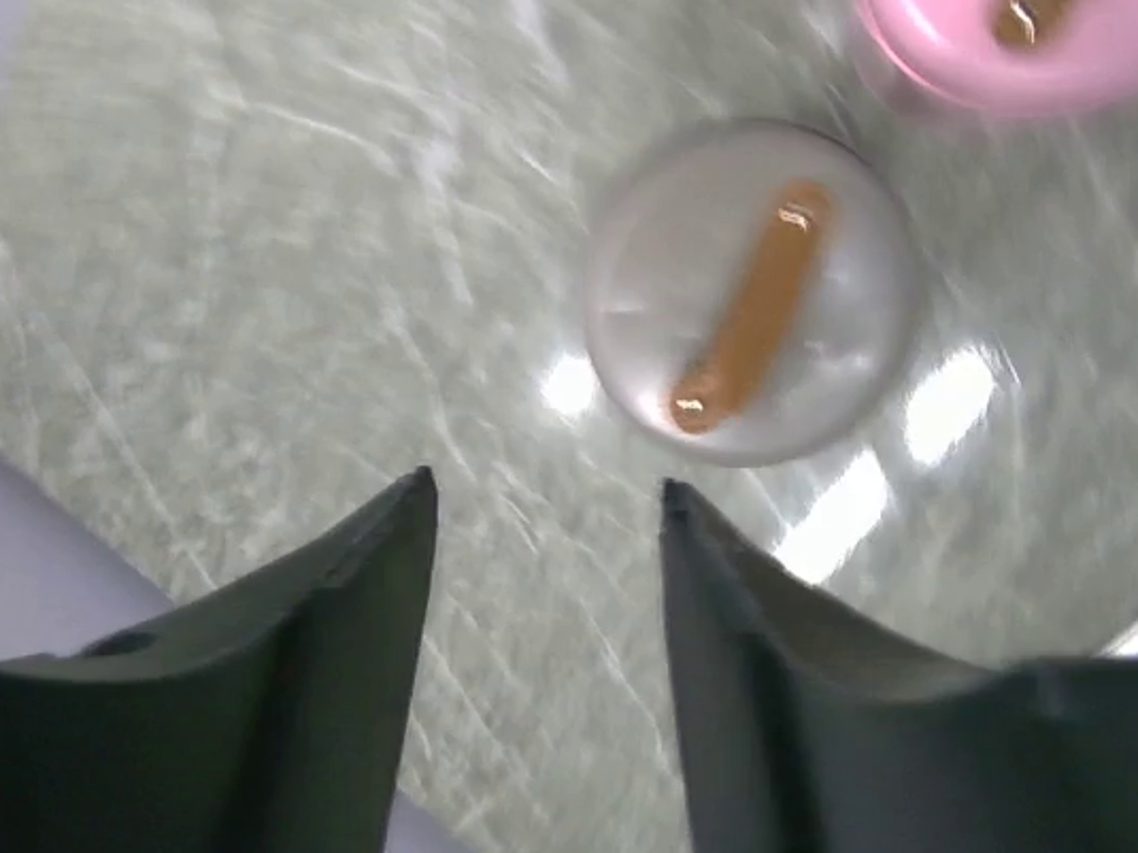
What's the minimum gripper opening that fits around the grey lid? Reply in plain English. -> I'd estimate 10.1 centimetres.
